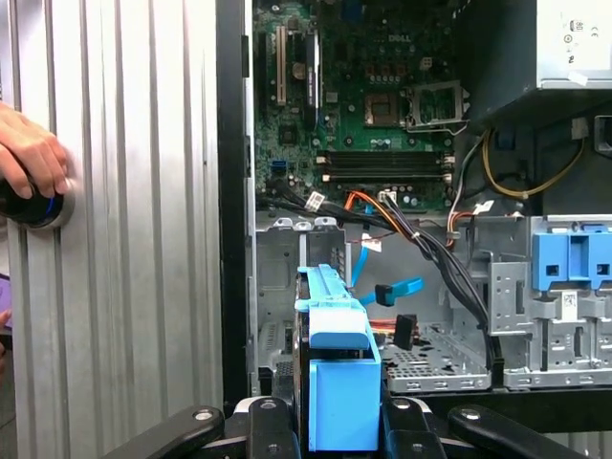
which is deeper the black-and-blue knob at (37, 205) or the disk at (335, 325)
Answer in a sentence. In this photo, of the black-and-blue knob at (37, 205) and the disk at (335, 325), the more distant one is the black-and-blue knob.
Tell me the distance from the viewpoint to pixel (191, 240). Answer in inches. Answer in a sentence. From where the picture was taken, pixel (191, 240) is about 18.0 in away.
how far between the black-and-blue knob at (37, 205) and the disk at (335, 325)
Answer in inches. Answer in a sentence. Going straight from the black-and-blue knob at (37, 205) to the disk at (335, 325) covers 16.7 in.
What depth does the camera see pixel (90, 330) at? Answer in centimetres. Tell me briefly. Pixel (90, 330) lies at roughly 45.4 cm from the camera.
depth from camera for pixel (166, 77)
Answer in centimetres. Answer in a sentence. Seen from the camera, pixel (166, 77) lies at a depth of 45.2 cm.
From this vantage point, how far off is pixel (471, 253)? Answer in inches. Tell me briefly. The camera sees pixel (471, 253) at a depth of 15.0 in.
